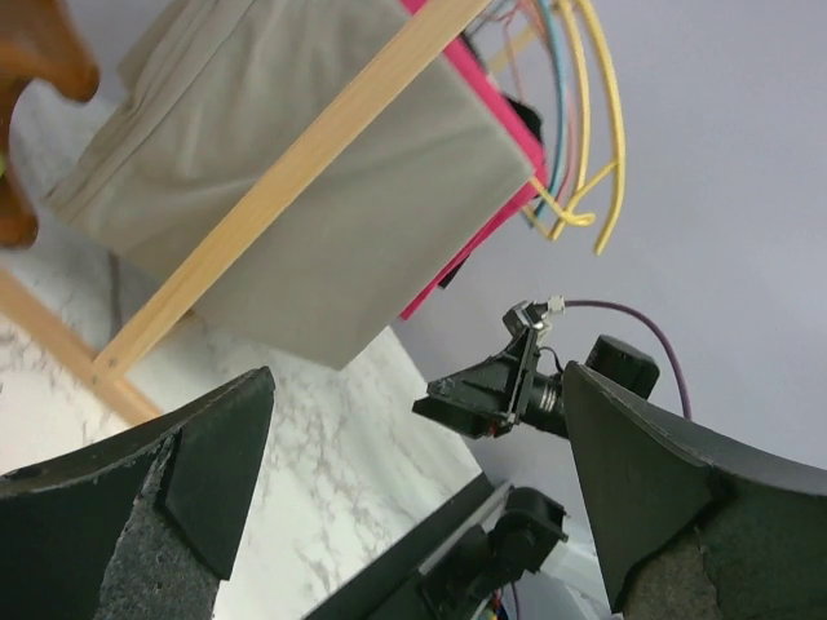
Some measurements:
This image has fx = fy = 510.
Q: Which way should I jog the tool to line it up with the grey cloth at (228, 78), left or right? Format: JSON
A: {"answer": "left"}
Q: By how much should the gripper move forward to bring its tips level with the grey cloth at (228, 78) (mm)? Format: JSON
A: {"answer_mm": 276}
